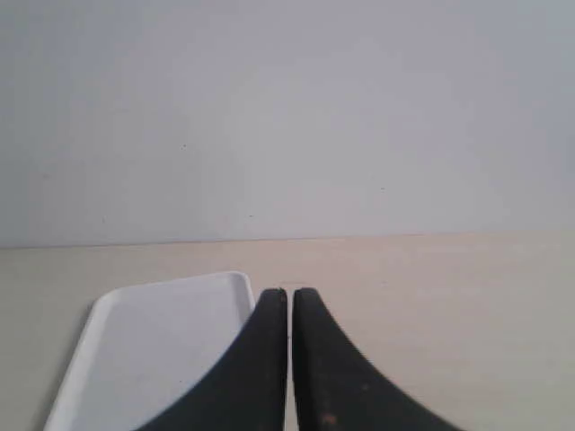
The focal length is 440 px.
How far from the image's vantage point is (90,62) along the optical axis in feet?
2.052

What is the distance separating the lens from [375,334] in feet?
1.538

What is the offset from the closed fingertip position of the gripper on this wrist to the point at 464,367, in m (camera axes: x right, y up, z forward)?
(0.165, -0.122, 0.298)

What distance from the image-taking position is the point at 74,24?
60.7cm

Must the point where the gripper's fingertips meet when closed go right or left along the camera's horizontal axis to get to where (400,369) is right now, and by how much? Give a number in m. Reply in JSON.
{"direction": "right", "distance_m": 0.106}

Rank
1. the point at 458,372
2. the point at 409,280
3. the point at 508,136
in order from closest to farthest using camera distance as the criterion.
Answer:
1. the point at 458,372
2. the point at 409,280
3. the point at 508,136

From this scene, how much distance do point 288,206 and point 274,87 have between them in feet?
0.600

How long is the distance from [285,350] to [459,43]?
58.4cm

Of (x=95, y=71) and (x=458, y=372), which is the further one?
(x=95, y=71)

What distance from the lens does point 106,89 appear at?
63.9cm

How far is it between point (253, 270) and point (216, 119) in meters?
0.225

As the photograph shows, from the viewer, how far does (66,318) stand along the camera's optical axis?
0.532 metres

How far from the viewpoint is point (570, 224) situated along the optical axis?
67.5 centimetres

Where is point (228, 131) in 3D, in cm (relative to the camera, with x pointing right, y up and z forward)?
(-8.4, 10.3, 65.2)

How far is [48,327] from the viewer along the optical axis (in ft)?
1.694

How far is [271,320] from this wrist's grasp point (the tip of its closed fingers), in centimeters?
2.5

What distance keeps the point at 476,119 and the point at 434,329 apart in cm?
31.1

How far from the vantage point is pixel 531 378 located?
0.401 m

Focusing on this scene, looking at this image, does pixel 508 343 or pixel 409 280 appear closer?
pixel 508 343

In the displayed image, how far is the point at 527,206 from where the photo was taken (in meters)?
0.669

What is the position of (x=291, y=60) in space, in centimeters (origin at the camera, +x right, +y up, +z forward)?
(0.8, 19.3, 60.7)

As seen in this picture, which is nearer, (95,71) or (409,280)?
(409,280)

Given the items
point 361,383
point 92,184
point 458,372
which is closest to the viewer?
point 361,383

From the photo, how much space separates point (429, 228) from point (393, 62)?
0.260 metres

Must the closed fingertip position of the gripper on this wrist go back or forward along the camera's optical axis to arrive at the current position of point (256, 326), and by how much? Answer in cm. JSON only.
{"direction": "back", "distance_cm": 2.6}

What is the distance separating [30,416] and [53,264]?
317mm

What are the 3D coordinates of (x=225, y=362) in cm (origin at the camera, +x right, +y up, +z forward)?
(-1.1, -2.9, 8.1)
